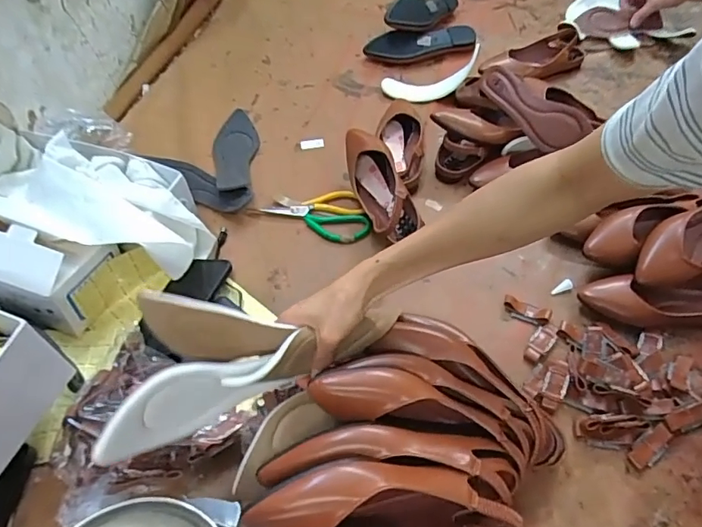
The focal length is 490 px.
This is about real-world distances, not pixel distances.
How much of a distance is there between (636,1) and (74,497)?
49.61 inches

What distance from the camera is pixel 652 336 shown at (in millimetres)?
617

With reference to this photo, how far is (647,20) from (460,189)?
2.109 feet

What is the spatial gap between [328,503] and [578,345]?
0.40 metres

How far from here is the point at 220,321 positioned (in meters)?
0.46

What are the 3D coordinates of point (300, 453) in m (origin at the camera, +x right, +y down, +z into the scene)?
(-0.043, 0.166, 0.437)

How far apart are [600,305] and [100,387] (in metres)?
0.59

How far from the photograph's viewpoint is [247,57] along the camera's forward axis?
1068mm

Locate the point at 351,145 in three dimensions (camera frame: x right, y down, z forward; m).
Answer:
(0.002, -0.192, 0.810)

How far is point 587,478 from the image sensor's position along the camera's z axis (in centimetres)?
52.6

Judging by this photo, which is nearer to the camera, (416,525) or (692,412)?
(416,525)

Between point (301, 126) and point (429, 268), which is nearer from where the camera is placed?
point (429, 268)

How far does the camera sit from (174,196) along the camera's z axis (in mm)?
726

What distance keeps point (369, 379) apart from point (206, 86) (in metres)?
0.80

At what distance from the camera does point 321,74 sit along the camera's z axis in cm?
104.5

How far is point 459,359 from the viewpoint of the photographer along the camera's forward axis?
52.5 centimetres

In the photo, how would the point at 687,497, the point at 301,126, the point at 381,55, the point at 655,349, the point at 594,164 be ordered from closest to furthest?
the point at 594,164 → the point at 687,497 → the point at 655,349 → the point at 301,126 → the point at 381,55

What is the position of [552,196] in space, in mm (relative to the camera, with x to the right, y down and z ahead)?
(179, -60, 420)

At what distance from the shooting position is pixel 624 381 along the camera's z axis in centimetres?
55.8

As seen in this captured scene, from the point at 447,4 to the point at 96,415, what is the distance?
102.7 cm

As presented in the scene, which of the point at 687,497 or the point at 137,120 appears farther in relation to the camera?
the point at 137,120

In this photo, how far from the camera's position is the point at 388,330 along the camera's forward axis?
20.98 inches

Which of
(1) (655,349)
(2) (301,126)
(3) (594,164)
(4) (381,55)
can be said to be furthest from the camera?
(4) (381,55)
